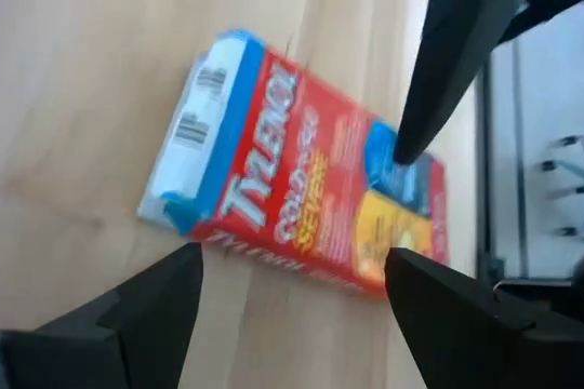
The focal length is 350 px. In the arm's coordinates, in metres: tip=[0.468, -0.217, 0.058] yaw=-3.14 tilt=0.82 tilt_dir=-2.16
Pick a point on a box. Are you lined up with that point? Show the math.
Box: pixel (279, 185)
Going straight down, the gripper lands at: (234, 271)
Gap right in the image ≈ 0.002 m
Gap up in the image ≈ 0.028 m
Image right, in the arm's axes = (cos(yaw), sin(yaw)) = (cos(-3.14), sin(-3.14)) = (-1.000, -0.002)
Image up, in the arm's axes = (-sin(yaw), cos(yaw)) = (0.002, -1.000)
Move = gap right * image right + gap up * image up = 0.002 * (-1.000, -0.002) + 0.028 * (0.002, -1.000) = (-0.002, -0.028) m
Goal = tip + move = (0.468, -0.217) + (-0.002, -0.028) = (0.466, -0.245) m
Distance to move = sqrt((-0.002)^2 + (-0.028)^2) = 0.028 m
Lined up (within 0.02 m)? 0.028 >= 0.02, so no
